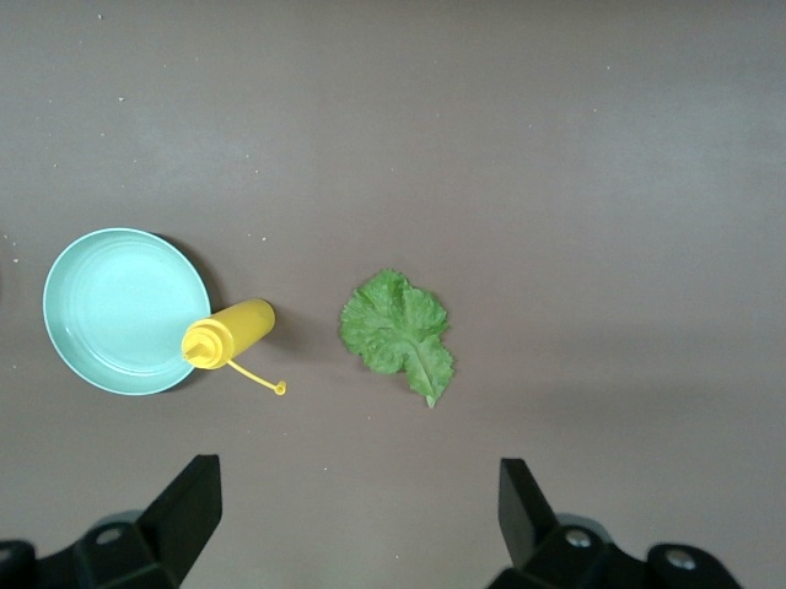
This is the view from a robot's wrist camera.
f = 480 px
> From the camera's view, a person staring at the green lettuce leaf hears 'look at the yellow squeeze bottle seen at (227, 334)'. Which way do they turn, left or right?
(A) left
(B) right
(A) left
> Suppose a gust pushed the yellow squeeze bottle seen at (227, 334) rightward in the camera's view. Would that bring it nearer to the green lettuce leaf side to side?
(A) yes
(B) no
(A) yes
